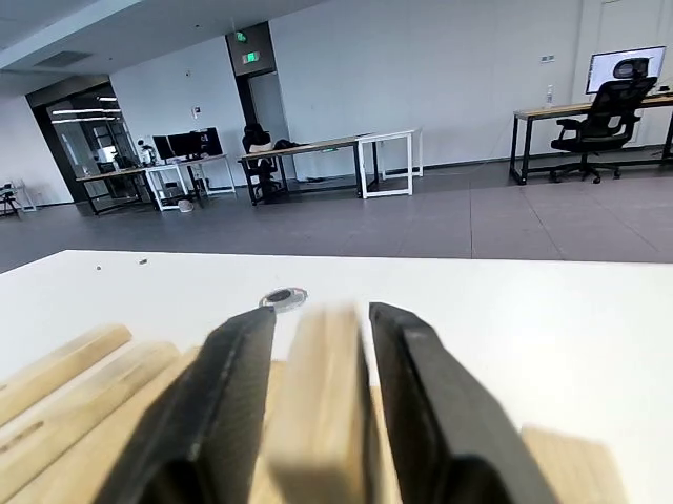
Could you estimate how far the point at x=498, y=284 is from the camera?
30.1 cm
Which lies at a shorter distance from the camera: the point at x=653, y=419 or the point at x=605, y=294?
the point at x=653, y=419
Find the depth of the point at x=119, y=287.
45.4 cm
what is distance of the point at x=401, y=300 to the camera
30.4 cm
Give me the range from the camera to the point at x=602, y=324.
23.4 cm
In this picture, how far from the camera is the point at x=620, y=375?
19.5 cm
